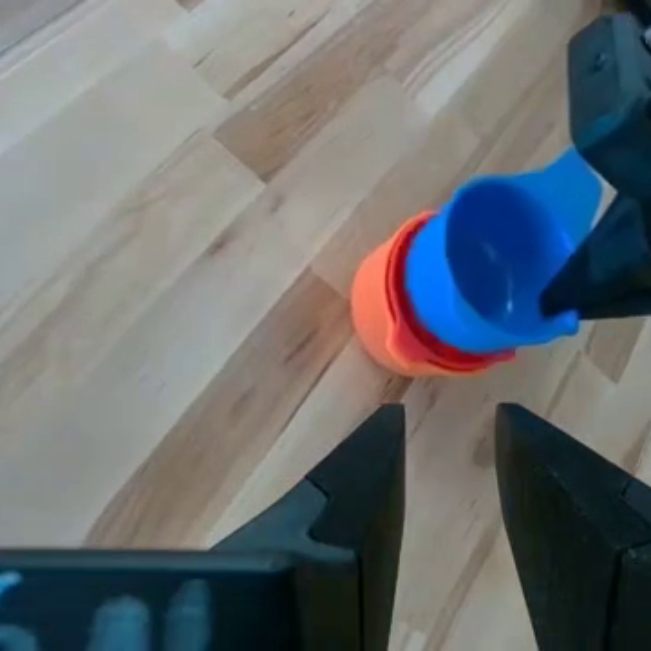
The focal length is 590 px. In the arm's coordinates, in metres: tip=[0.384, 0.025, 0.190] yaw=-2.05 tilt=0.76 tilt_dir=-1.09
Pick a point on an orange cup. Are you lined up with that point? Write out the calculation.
Orange cup: at (402, 344)
Where the gripper would land, going straight down: (225, 462)
Offset right in the picture ≈ 0.067 m
Offset up in the picture ≈ 0.054 m
Picture right, in the arm's axes = (cos(yaw), sin(yaw)) = (cos(-2.05), sin(-2.05)) = (-0.461, -0.887)
Picture up, in the arm's axes = (-sin(yaw), cos(yaw)) = (0.887, -0.461)
Move = offset right · picture right + offset up · picture up = 0.067 · (-0.461, -0.887) + 0.054 · (0.887, -0.461) = (0.017, -0.084) m
Goal = tip + move = (0.384, 0.025) + (0.017, -0.084) = (0.401, -0.059) m
Distance to move = √(0.017² + (-0.084)²) = 0.086 m
Lined up (within 0.02 m)? 0.086 ≥ 0.02, so no
